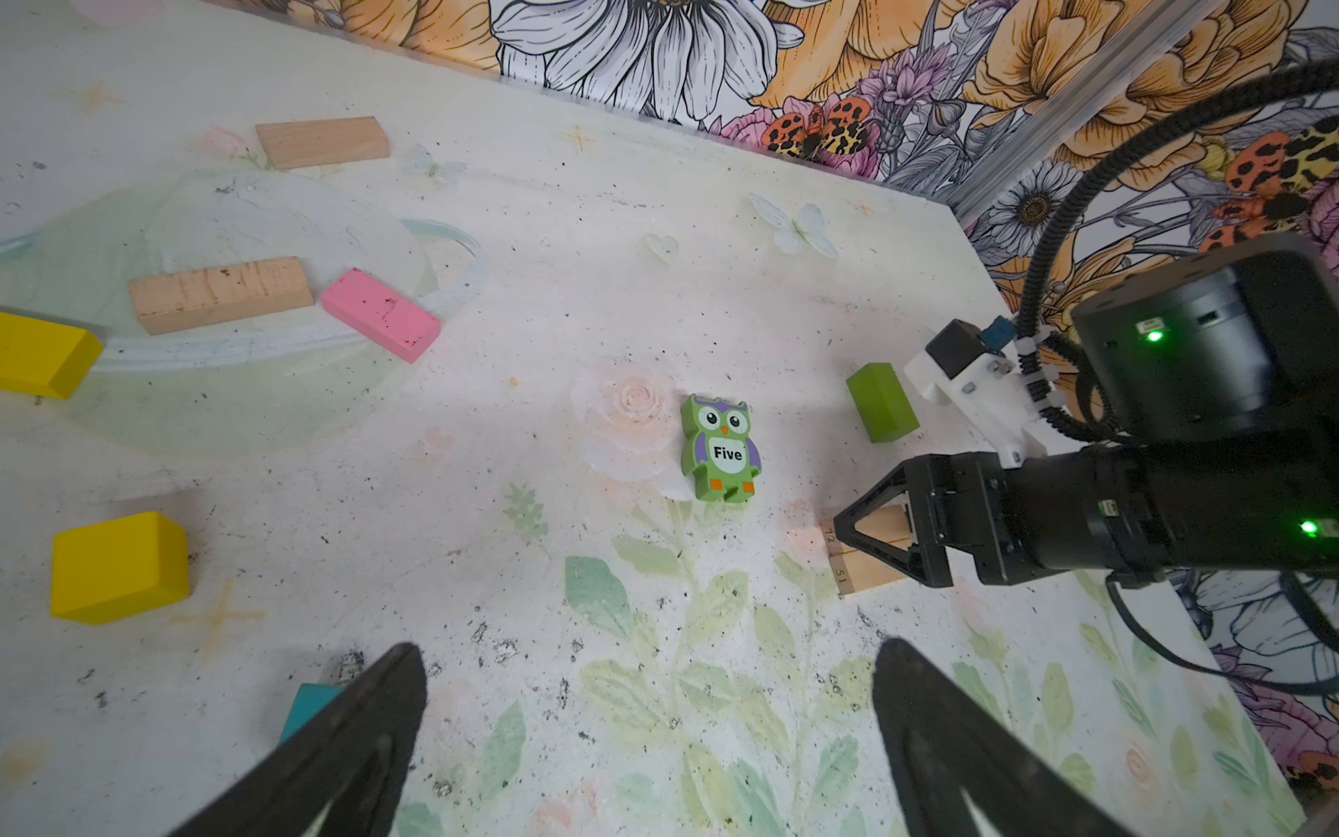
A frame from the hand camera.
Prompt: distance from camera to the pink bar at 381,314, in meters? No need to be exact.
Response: Somewhere near 0.29m.

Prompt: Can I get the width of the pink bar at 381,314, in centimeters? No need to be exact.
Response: roughly 3cm

